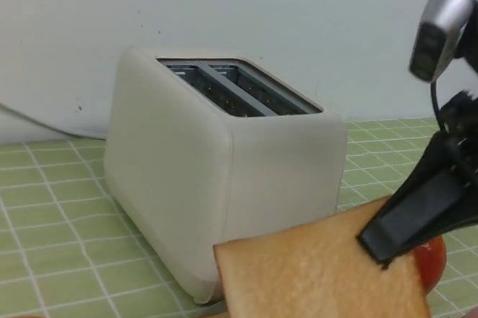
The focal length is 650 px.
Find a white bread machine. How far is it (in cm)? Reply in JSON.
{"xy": [224, 154], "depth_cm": 47.0}
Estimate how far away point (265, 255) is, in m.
0.365
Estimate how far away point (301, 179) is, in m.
0.518
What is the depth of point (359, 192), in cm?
80.3
